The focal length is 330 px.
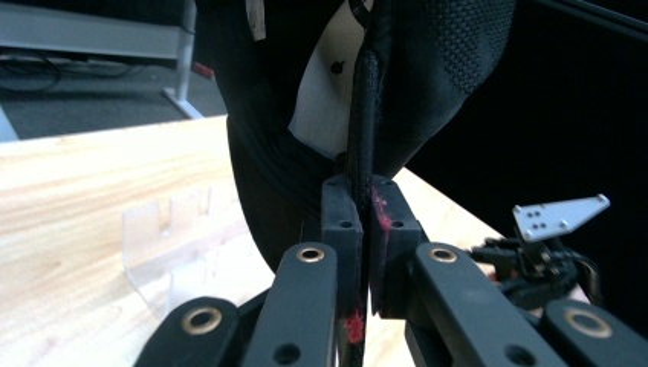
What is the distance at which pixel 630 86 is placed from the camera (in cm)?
70.2

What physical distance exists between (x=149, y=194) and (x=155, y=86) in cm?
174.2

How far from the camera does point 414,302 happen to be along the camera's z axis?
0.076m

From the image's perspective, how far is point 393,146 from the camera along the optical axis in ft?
0.388

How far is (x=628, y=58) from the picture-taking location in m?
0.692

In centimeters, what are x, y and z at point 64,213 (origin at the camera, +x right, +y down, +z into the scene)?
(-23.9, 2.7, 30.4)

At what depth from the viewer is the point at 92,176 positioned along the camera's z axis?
349 mm

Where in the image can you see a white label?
[329,84]

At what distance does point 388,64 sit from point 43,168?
38.7 centimetres

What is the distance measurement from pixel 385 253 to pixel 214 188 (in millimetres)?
256

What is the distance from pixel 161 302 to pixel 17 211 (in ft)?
0.507

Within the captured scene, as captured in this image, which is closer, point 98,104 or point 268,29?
point 268,29

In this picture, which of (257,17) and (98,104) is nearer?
(257,17)

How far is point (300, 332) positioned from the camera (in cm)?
5.1

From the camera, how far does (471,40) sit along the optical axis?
9.1 centimetres

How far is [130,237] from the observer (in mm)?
263

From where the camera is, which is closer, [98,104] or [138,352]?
[138,352]

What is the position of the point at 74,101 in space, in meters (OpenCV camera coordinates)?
(-1.116, -0.367, 1.467)
